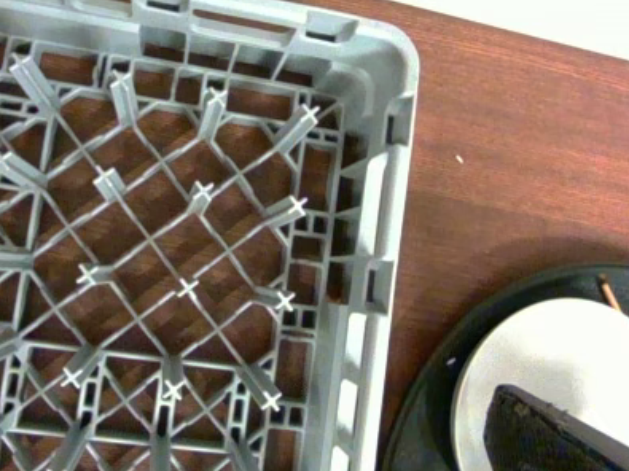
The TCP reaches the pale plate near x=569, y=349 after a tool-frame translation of 25.2 cm right, 18.0 cm down and 24.4 cm forward.
